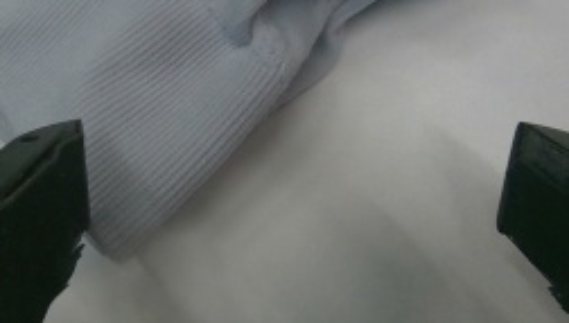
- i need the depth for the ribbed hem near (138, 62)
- 4.8 in
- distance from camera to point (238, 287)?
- 4.6 in
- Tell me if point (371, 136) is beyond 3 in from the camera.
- yes
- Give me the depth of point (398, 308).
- 4.6 in
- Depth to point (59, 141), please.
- 3.2 in
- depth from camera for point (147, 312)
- 4.4 in
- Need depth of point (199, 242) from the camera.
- 4.8 in
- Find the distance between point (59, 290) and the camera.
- 3.2 in
